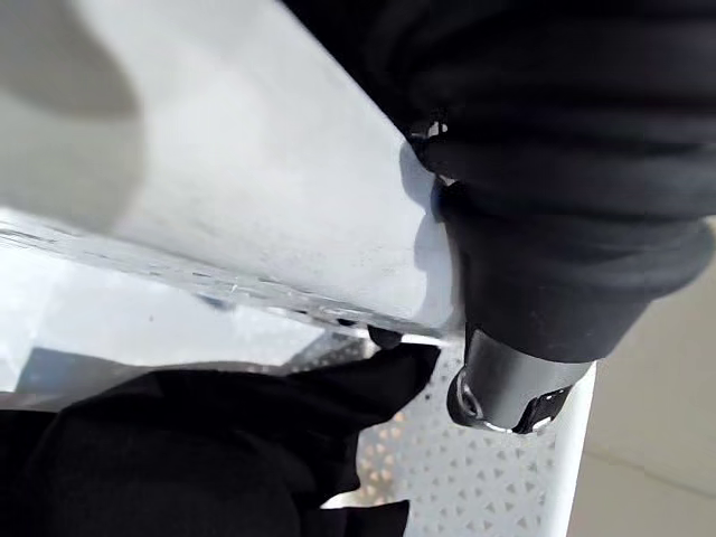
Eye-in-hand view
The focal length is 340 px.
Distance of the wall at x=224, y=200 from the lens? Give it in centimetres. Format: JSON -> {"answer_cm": 5.0}
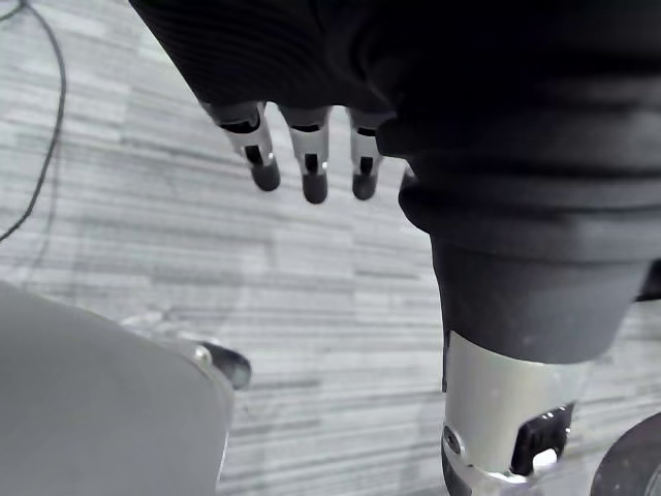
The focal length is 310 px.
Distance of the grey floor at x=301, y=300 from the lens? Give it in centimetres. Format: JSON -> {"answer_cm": 63.1}
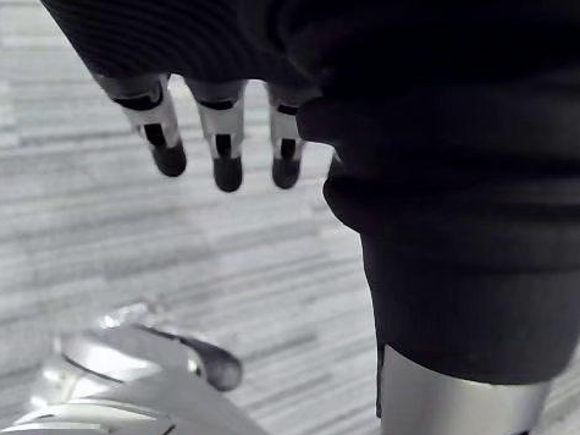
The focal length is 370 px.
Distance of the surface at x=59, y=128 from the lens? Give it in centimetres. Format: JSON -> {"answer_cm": 61.3}
